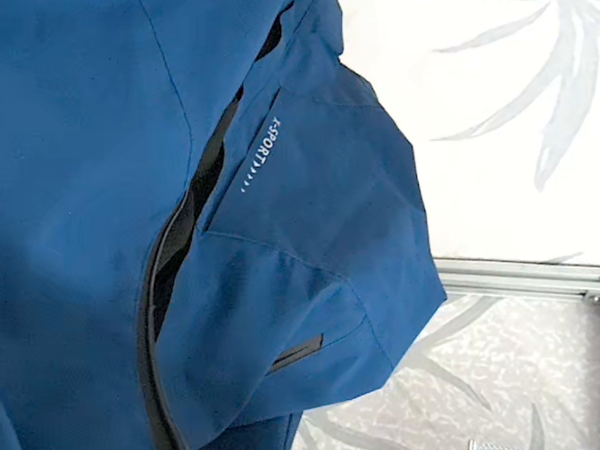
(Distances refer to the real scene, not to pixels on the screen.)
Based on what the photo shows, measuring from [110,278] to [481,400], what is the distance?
0.770 meters

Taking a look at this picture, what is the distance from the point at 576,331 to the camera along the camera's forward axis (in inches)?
37.33

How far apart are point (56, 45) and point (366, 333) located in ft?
1.008

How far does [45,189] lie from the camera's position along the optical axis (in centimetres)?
20.3

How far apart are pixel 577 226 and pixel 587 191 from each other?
0.061m

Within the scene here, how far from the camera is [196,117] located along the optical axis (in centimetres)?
31.0

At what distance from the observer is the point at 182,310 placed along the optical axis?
13.80 inches

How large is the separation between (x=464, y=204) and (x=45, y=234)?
757 millimetres

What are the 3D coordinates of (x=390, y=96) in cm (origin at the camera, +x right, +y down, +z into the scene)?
(8.6, -12.8, 77.5)

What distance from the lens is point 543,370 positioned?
0.925 m

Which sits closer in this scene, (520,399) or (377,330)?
(377,330)

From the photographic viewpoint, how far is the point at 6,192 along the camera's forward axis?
0.186 meters

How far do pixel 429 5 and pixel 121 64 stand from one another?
48.2 centimetres

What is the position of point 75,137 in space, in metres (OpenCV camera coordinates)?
(-0.084, -0.032, 0.222)

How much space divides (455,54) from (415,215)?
0.244m

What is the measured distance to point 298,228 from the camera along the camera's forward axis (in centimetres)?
43.9

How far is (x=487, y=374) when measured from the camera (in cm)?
92.9

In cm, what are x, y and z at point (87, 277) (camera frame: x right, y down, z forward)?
(-8.0, 1.7, 21.9)

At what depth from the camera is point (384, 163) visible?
1.848ft
